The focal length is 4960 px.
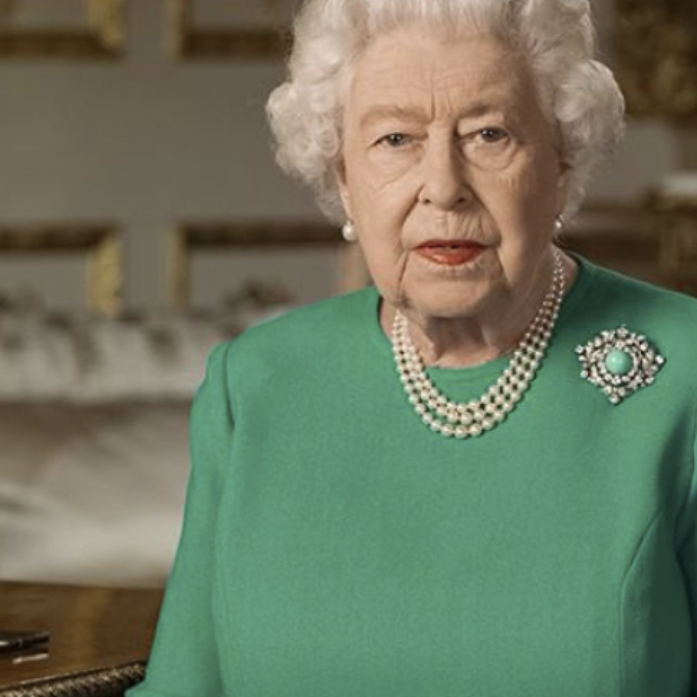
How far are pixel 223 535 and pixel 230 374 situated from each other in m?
0.19

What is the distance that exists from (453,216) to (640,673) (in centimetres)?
41

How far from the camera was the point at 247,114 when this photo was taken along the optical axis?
10455 millimetres

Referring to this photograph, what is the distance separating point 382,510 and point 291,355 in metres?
0.27

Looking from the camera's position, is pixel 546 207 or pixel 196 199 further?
pixel 196 199

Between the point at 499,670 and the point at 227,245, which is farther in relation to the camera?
the point at 227,245

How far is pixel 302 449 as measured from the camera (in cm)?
423

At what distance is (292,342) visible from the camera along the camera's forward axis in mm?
4355

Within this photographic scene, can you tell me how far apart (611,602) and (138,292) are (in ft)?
20.7

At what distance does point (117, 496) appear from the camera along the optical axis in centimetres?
789

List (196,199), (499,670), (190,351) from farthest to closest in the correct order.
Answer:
1. (196,199)
2. (190,351)
3. (499,670)

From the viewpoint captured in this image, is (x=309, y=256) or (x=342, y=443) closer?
(x=342, y=443)

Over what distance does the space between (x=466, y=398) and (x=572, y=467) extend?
0.14 metres

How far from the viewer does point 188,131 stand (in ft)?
33.8

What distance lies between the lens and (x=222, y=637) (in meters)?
4.19

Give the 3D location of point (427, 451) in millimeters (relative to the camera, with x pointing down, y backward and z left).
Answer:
(87, -4147, -66)

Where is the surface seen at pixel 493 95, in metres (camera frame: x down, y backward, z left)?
(-0.21, -4.07, -0.12)

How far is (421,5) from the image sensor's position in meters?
4.09

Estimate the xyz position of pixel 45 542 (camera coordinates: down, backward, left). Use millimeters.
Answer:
(303, -7753, 474)

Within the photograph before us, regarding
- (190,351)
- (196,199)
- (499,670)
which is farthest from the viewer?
(196,199)

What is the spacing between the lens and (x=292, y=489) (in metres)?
4.20

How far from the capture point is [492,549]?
13.2 feet

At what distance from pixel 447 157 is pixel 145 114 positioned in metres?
6.15
